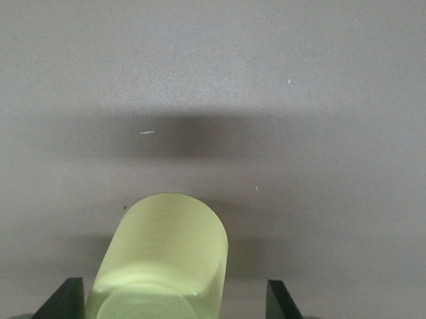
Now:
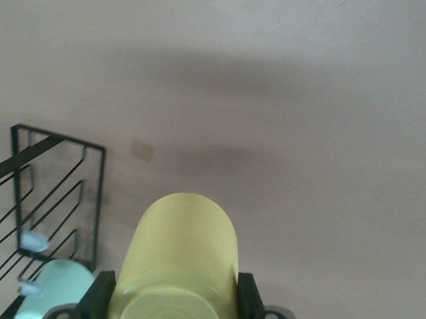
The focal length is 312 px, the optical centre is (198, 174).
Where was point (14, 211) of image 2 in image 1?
out of view
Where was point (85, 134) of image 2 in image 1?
out of view
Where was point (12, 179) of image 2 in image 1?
out of view
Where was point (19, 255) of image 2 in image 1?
out of view
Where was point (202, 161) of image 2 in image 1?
out of view
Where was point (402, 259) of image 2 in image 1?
out of view
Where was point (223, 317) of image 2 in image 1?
moved
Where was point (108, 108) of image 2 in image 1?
out of view
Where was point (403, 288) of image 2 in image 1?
out of view
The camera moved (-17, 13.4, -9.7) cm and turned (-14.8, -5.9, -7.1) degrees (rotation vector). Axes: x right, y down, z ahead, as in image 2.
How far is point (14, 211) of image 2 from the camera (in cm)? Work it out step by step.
In image 1: out of view, so can't triangulate
Estimated depth ≈ 48.5 cm
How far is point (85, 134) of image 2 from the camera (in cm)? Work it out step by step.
In image 1: out of view, so can't triangulate
Estimated depth ≈ 40.9 cm
